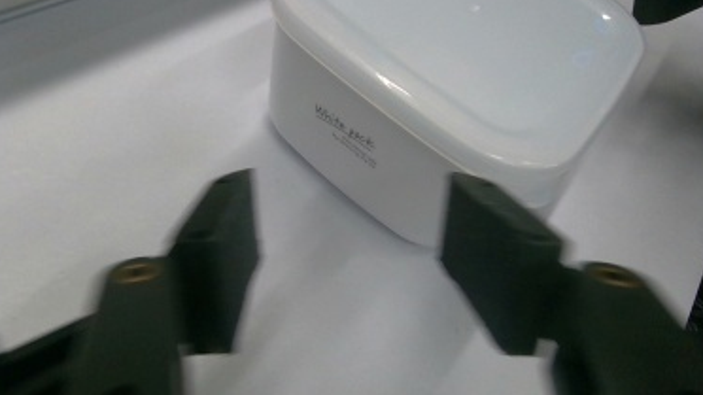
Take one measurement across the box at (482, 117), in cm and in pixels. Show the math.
True span ≈ 11.8 cm
Opposite edges: (271, 117), (607, 117)
Apparent span = 607 − 271 = 336 px
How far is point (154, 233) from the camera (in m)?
0.15
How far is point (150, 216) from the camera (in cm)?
14.9
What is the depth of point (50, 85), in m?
0.17
